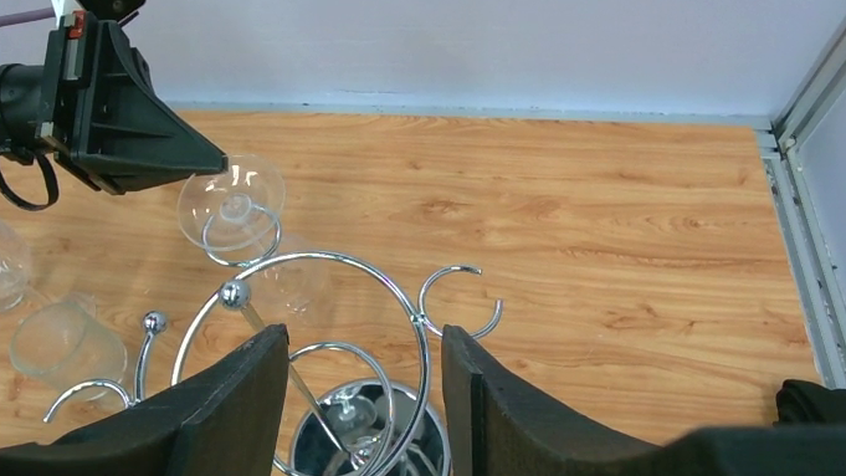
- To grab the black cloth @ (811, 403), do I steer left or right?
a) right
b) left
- a
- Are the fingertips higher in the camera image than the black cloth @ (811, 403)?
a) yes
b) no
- a
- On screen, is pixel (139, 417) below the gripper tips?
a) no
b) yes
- b
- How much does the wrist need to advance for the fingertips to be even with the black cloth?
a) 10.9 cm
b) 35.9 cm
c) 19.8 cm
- a
